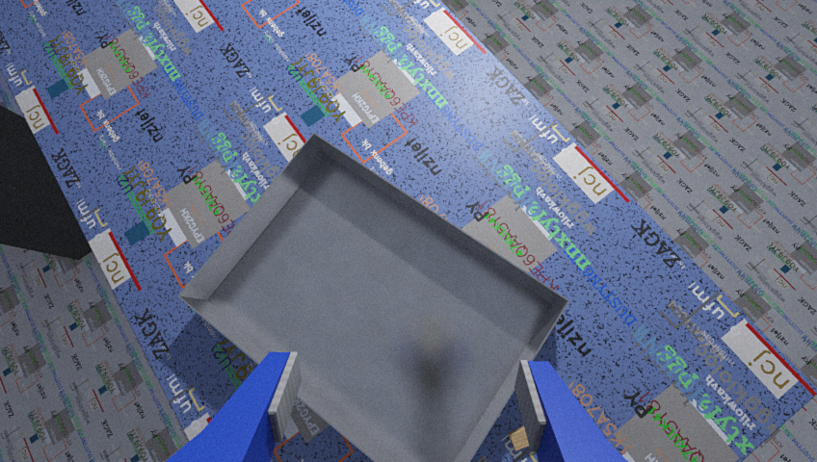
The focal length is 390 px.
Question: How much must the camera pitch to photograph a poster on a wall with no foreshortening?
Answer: 75 degrees

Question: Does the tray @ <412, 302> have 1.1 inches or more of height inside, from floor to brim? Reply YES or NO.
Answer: YES

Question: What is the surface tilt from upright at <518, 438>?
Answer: 89 degrees

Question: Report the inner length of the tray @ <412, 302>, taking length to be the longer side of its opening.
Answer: 13.5 inches

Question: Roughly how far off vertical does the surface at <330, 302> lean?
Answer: 90 degrees

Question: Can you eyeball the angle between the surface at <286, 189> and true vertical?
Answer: 0 degrees

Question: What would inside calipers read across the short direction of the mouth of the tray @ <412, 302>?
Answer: 9.3 inches

